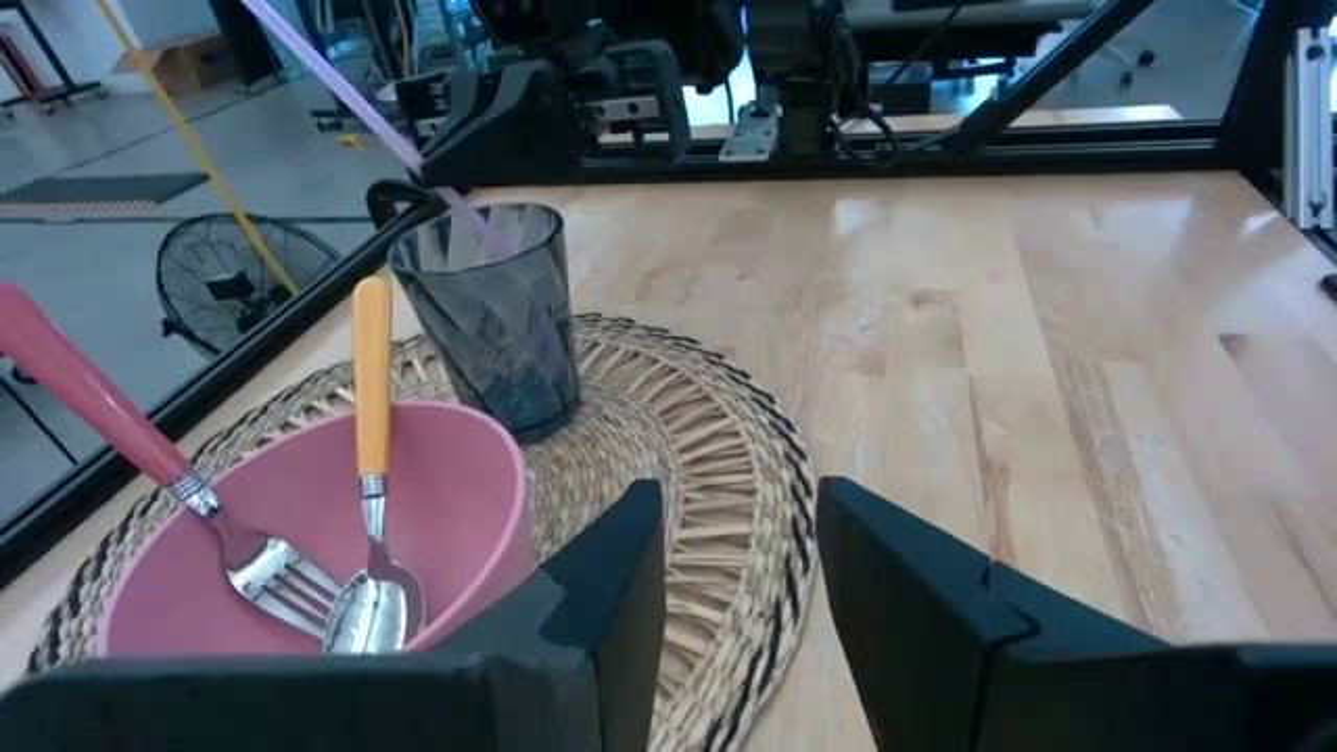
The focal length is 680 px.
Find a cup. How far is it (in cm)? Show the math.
Location: (489, 293)
Opposite edges: (427, 331), (571, 317)
Apparent span = √((571 − 427)² + (331 − 317)²) = 145 px
Real span ≈ 7.3 cm
Distance = focal length × real span / apparent span = 680 × 7.3 / 145 = 34.2 cm
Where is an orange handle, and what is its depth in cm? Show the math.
Location: (372, 289)
Opposite edges: (371, 278), (371, 473)
Apparent span = 473 − 278 = 195 px
Real span ≈ 9.1 cm
Distance = focal length × real span / apparent span = 680 × 9.1 / 195 = 31.7 cm
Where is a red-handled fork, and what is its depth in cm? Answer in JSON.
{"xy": [276, 575], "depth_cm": 28.4}
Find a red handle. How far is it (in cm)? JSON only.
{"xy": [34, 343], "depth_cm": 24.3}
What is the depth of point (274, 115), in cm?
478.1
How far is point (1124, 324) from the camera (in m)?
0.415
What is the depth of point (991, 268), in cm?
48.5
